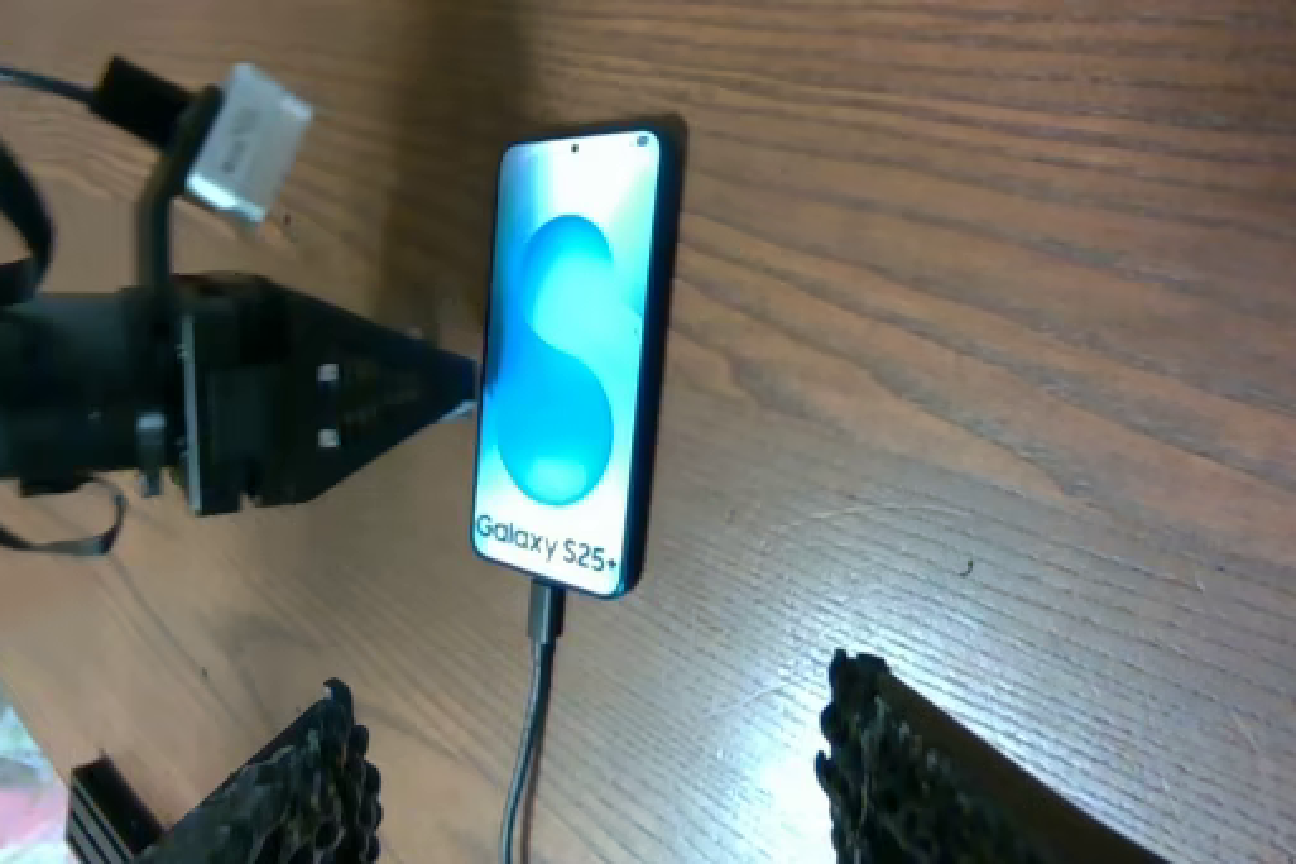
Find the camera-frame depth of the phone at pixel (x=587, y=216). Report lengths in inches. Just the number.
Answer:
10.9
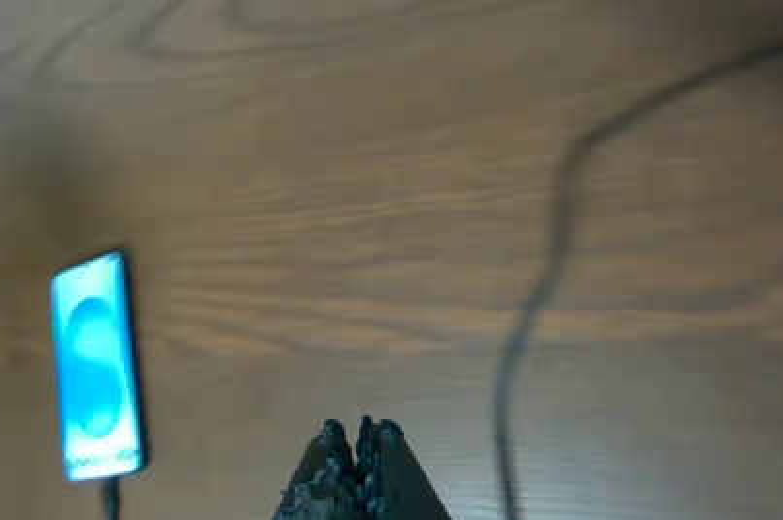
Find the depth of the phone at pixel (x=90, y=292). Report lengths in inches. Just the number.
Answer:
18.3
